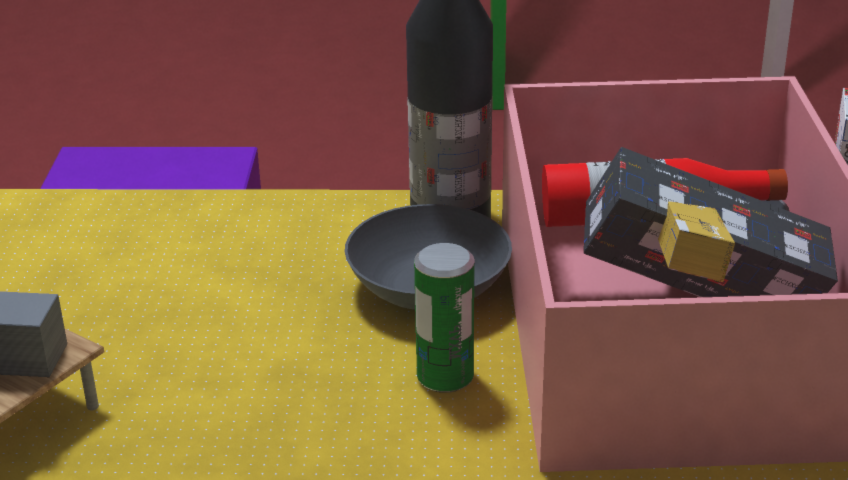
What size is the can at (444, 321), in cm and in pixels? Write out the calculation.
Physical span ≈ 14.0 cm
Edges: (444, 243), (444, 392)
Span in the image = 392 - 243 = 149 px
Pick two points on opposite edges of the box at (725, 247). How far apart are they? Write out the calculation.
Physical span ≈ 22.6 cm
Edges: (590, 195), (831, 288)
Span in the image = sqrt((831 - 590)^2 + (288 - 195)^2) = 258 px
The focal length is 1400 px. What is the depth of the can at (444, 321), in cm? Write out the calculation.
Distance = focal length * physical span / span in the image = 1400 * 14.0 / 149 = 131.5 cm
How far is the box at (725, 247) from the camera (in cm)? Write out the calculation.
Distance = focal length * physical span / span in the image = 1400 * 22.6 / 258 = 122.6 cm
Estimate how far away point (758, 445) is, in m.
1.181
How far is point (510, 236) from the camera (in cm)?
141.8
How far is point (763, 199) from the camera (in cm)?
134.7
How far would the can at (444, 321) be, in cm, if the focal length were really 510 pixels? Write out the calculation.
Distance = focal length * physical span / span in the image = 510 * 14.0 / 149 = 47.9 cm
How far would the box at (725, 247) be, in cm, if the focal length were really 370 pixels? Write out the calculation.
Distance = focal length * physical span / span in the image = 370 * 22.6 / 258 = 32.4 cm
